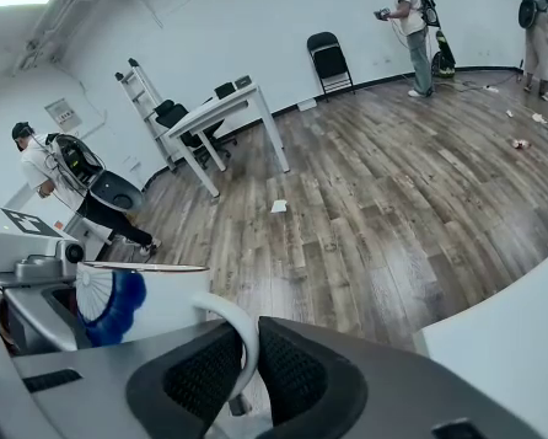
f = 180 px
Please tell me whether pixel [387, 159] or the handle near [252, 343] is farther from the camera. pixel [387, 159]
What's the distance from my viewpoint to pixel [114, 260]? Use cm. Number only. 183
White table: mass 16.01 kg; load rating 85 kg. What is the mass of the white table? 16.01 kg
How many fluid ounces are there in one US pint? There are 16 US fluid ounces in one US pint.
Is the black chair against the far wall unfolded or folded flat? Unfolded
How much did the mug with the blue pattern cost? The photo can't show what the mug cost.
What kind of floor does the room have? The floor has grey-brown wood-look planks.
